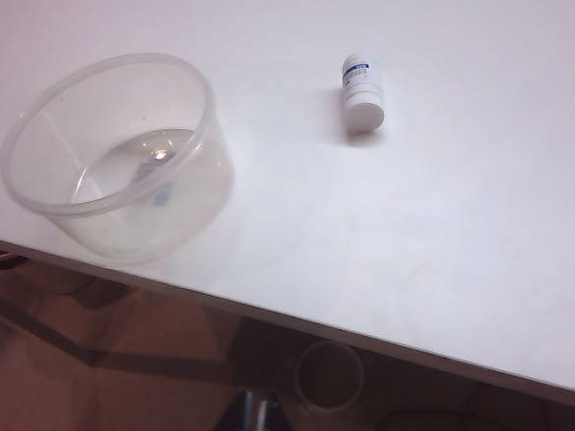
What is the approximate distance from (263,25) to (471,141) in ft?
0.87

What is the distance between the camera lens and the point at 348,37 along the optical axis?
44.2 cm

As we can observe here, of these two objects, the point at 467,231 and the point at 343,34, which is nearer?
the point at 467,231

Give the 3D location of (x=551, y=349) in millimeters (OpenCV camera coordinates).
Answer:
(146, 74, 244)

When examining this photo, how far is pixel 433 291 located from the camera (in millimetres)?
276

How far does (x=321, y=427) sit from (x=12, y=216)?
0.79m

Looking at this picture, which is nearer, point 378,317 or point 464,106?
point 378,317

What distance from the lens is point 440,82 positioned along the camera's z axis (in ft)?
1.25

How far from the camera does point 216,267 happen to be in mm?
317

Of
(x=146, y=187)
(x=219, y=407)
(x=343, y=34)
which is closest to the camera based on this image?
(x=146, y=187)

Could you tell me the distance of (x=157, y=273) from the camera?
0.32m

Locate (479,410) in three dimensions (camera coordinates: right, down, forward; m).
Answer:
(0.399, 0.406, 0.919)

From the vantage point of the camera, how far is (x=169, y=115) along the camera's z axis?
1.362 feet

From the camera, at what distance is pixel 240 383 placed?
1.05 meters

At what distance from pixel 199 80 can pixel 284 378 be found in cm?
85.2

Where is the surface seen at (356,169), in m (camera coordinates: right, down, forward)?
(0.053, -0.035, 0.344)

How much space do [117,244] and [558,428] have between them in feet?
3.13

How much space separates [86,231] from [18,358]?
114.6cm

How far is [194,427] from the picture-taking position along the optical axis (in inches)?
39.91

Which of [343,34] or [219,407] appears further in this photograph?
[219,407]

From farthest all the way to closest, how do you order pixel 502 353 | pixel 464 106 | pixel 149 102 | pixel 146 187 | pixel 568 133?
1. pixel 149 102
2. pixel 464 106
3. pixel 568 133
4. pixel 146 187
5. pixel 502 353

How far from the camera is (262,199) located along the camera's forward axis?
346mm

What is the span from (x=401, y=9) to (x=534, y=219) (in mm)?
269
